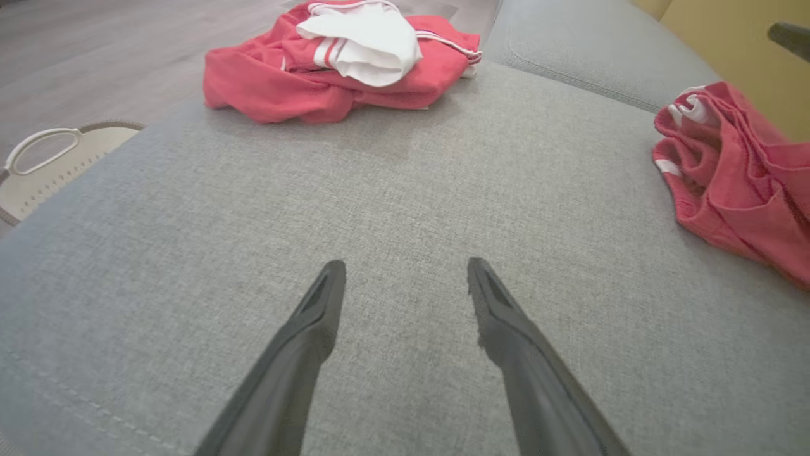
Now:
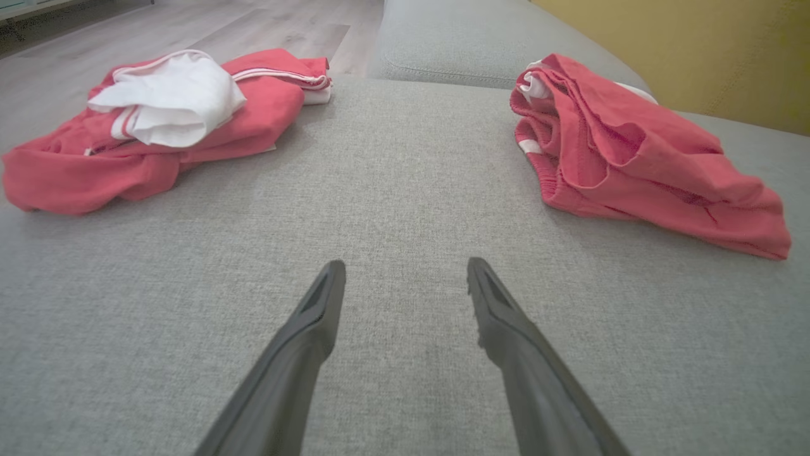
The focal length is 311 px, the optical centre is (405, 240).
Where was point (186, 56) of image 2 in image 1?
[379, 5]
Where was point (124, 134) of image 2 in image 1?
[325, 62]
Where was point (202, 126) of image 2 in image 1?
[397, 72]
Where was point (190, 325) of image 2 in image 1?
[360, 238]
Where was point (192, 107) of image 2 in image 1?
[396, 53]
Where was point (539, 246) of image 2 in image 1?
[668, 259]
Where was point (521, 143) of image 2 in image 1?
[658, 161]
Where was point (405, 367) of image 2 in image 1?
[539, 325]
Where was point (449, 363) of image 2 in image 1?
[578, 334]
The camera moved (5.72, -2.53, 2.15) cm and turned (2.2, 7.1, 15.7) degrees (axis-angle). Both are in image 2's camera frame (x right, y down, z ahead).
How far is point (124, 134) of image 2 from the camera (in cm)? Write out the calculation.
Same point in image 1: (325, 62)
Lens distortion: too large to triangulate
Depth ≈ 17.0 cm
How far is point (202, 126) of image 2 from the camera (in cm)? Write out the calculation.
Same point in image 1: (397, 72)
Lens distortion: small
With the camera's turn undone = (397, 72) rotated by (-2.2, -7.1, -15.7) degrees = (315, 97)
Parallax in x = 315 - 202 = 113 px
Pixels from centre = 315 - 405 = -90 px
Depth = (focal length * move right - pixels from centre * move ahead) / parallax = (311 * 5.72 - (-90) * 2.15) / 113 = (1778.92 - (-193.5)) / 113 = 1972.42 / 113 = 17.5 cm
